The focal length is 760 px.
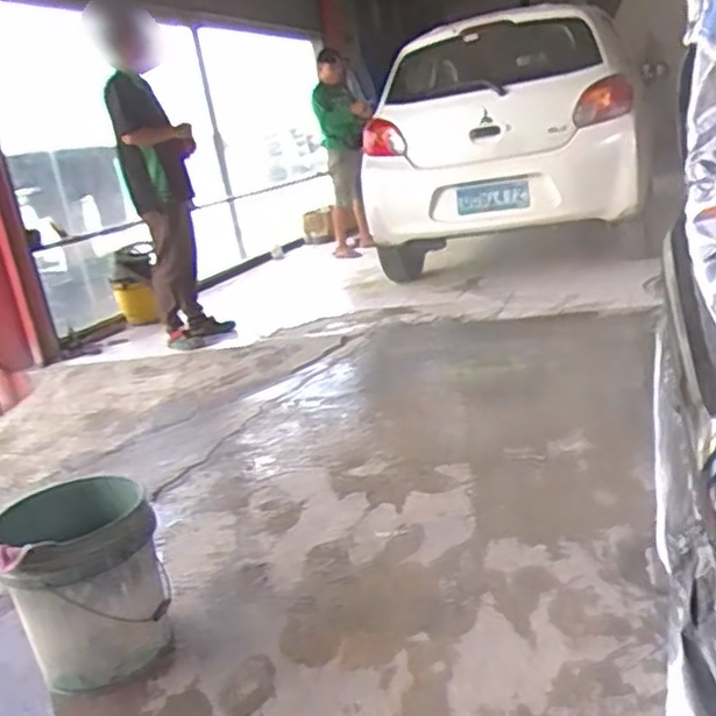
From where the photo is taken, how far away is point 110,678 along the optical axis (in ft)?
4.477

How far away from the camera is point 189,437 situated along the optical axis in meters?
2.593

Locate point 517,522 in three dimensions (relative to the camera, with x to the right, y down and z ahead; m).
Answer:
(0.362, 0.374, 1.712)

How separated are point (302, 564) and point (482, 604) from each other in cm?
41.3

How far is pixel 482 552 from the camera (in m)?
1.622

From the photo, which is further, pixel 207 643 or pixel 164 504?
pixel 164 504

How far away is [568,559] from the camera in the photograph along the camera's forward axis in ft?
5.071

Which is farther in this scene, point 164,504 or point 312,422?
point 312,422

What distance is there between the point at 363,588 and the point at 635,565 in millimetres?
556

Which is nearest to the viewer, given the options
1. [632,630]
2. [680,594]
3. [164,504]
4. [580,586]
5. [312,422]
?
[680,594]

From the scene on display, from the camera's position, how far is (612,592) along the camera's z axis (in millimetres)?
1425

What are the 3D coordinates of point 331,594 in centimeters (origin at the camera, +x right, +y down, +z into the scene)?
(-5.4, 48.1, 153.3)

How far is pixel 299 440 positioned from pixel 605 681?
47.99 inches

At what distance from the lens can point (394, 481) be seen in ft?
6.493

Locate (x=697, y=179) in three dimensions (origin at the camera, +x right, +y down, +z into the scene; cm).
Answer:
(66.1, -34.5, 147.6)

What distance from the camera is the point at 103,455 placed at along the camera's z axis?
2727mm

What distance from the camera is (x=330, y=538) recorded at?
5.657ft

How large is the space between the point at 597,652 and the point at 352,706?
1.390 ft

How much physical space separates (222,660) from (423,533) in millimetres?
528

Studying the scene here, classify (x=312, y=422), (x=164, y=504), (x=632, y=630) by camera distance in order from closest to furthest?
1. (x=632, y=630)
2. (x=164, y=504)
3. (x=312, y=422)

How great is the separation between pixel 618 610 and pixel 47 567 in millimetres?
1004

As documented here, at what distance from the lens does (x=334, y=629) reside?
143.5 centimetres
